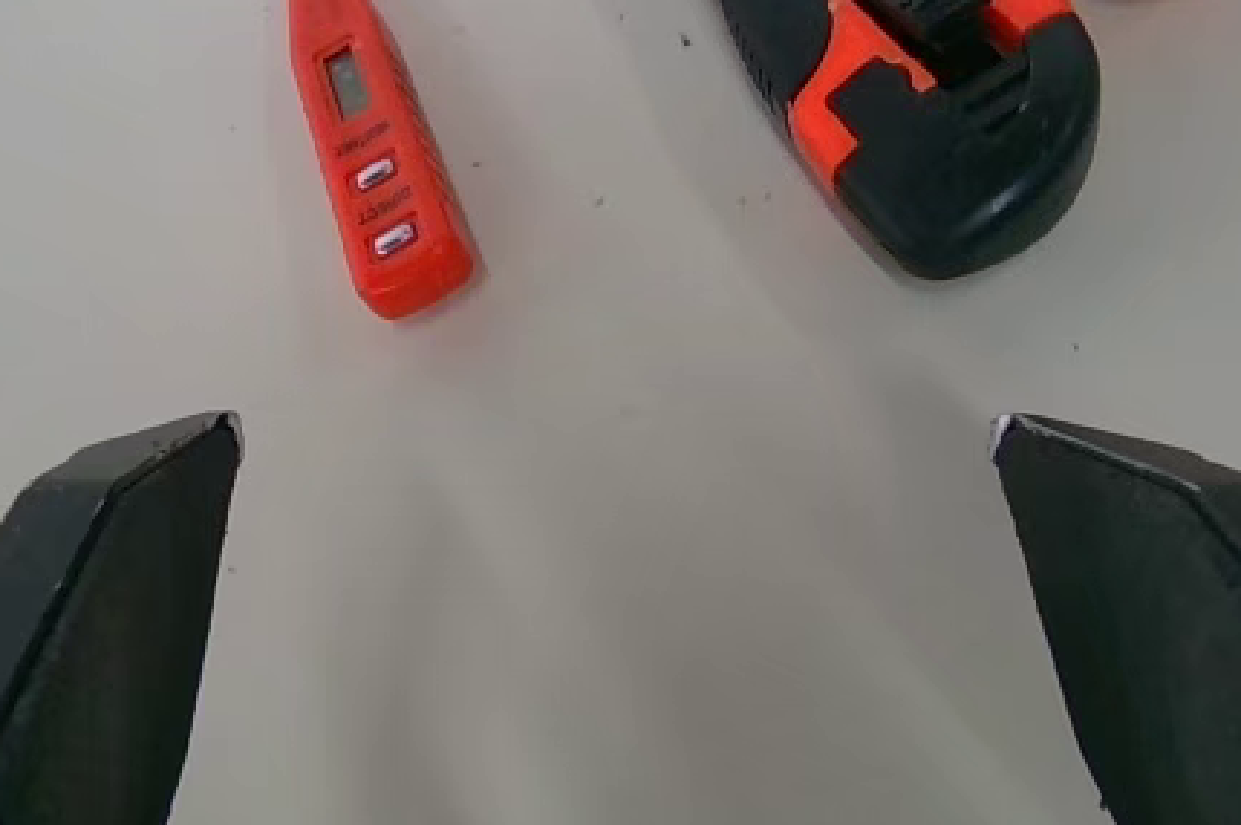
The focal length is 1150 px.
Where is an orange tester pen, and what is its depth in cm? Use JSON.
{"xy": [408, 249], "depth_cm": 15.2}
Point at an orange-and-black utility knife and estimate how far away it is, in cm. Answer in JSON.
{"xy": [922, 59], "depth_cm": 14.1}
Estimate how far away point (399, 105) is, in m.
0.162
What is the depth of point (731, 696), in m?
0.124
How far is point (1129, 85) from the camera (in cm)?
13.7
